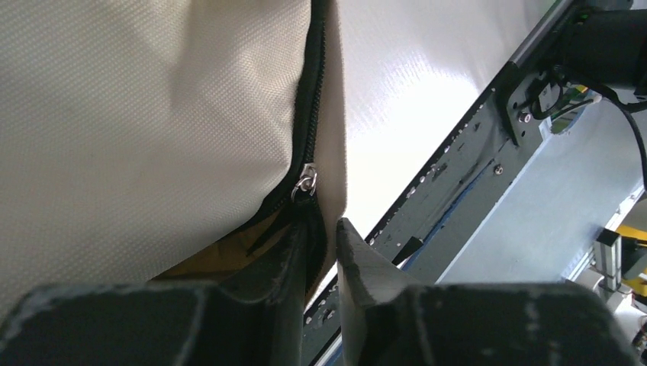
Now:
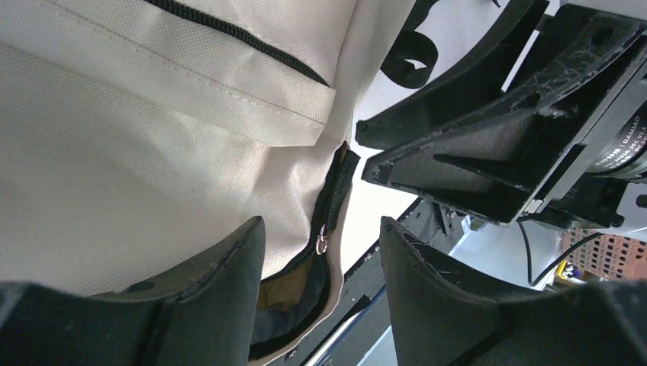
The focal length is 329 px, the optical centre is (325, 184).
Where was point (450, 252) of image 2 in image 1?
[524, 167]
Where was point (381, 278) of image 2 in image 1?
[433, 214]
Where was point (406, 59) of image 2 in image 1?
out of view
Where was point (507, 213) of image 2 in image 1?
moved
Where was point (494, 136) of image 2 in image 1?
out of view
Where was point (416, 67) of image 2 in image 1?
out of view
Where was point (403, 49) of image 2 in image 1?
out of view
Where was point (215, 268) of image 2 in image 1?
on the gripper
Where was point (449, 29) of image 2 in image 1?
out of view
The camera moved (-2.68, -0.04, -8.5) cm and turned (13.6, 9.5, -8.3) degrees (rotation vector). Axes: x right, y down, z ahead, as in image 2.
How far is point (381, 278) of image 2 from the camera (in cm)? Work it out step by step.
In image 1: (433, 214)
Lens distortion: small
With the camera's turn undone = (433, 214) rotated by (-13.6, -9.5, 8.3) degrees = (368, 305)
Parallax in y = 305 - 278 = 27 px
Pixels from centre = 305 - 184 = 121 px
Depth = (focal length * move down - pixels from centre * move ahead) / parallax = (329 * (-0.04) - 121 * (-8.5)) / 27 = (-13.16 - (-1028.5)) / 27 = 1015.34 / 27 = 37.6 cm
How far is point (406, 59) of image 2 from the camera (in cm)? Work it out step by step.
In image 1: out of view, so can't triangulate
Depth ~ 27.6 cm
